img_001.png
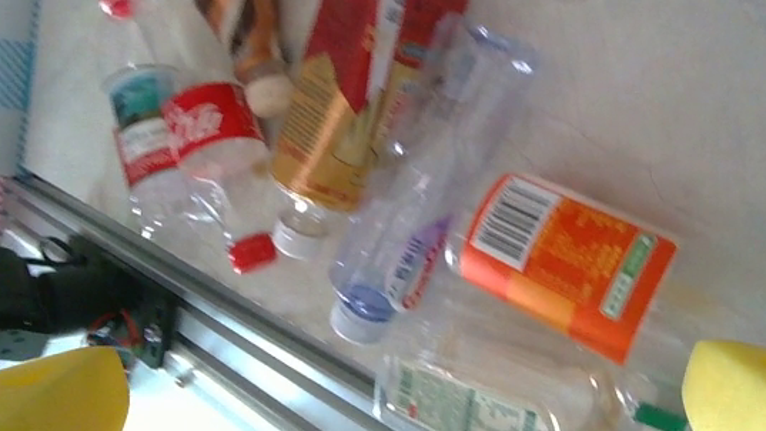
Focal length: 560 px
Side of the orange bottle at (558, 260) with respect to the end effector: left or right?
right
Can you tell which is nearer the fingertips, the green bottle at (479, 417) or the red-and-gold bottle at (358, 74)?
green bottle
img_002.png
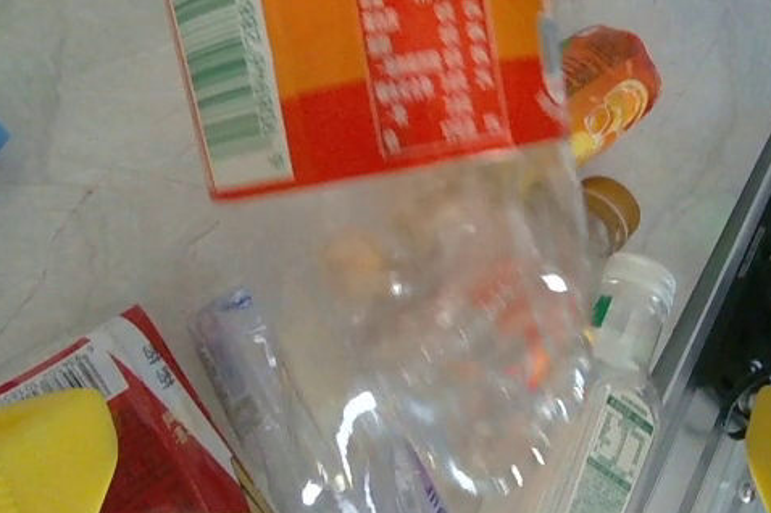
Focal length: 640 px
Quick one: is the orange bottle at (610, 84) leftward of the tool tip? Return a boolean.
False
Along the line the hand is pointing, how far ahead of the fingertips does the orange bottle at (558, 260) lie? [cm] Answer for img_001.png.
11.2
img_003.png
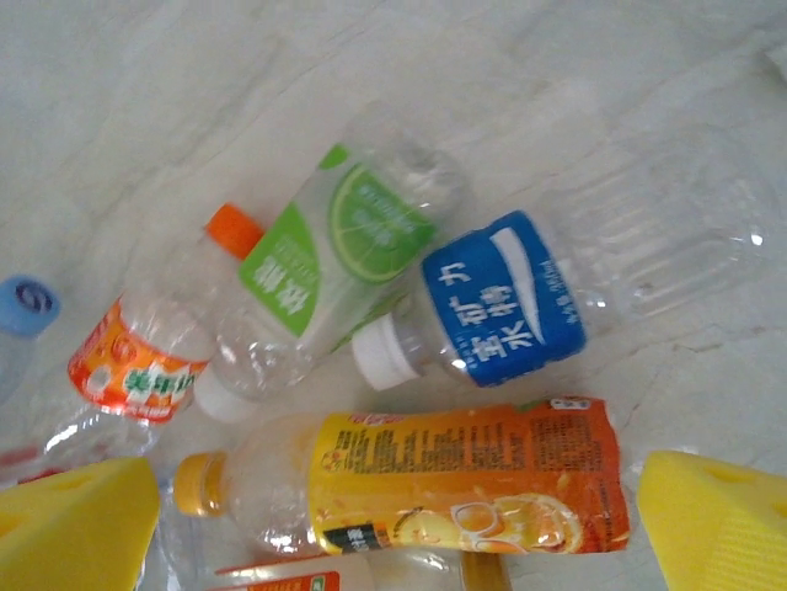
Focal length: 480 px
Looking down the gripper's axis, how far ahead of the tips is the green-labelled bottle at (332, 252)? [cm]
11.5
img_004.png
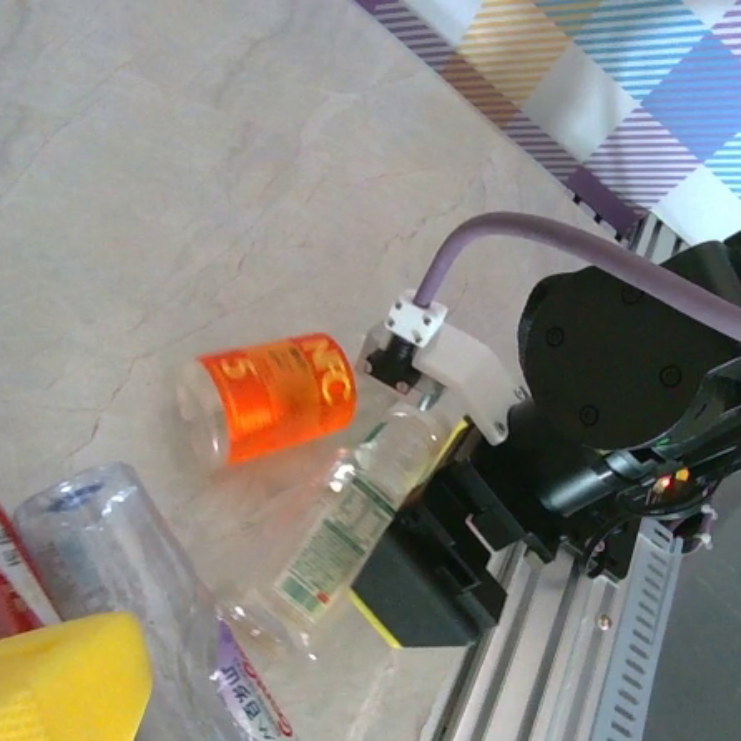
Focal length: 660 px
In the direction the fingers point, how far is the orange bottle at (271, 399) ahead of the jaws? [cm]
22.4
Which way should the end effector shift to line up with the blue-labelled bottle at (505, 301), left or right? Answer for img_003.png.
right
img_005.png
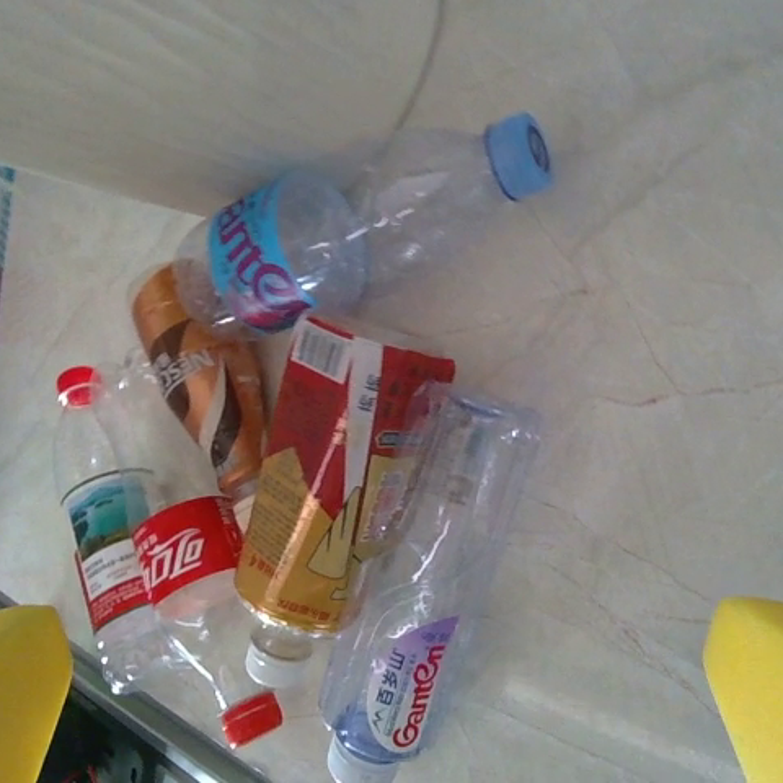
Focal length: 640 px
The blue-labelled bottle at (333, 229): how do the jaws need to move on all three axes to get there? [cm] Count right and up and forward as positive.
[-2.1, 1.2, 22.1]
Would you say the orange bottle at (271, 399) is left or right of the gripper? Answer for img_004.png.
left
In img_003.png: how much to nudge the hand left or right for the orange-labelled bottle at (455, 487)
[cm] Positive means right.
2.4
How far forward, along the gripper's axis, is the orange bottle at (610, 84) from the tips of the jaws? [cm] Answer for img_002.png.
23.8
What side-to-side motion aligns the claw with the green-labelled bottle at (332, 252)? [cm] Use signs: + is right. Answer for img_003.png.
-2.4
